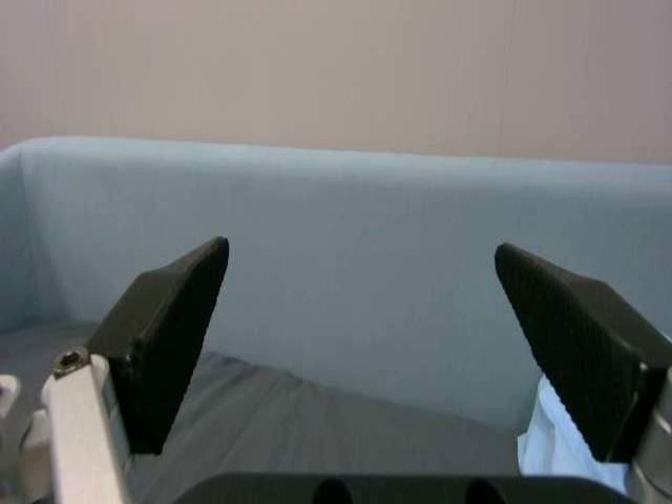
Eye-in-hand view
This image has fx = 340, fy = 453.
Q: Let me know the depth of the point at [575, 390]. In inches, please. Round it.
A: 4in.
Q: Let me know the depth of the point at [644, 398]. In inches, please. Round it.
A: 3in.
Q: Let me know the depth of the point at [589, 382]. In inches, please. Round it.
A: 3in.
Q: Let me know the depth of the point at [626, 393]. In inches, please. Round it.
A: 3in.
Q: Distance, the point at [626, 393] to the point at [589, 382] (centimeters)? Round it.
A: 1cm.
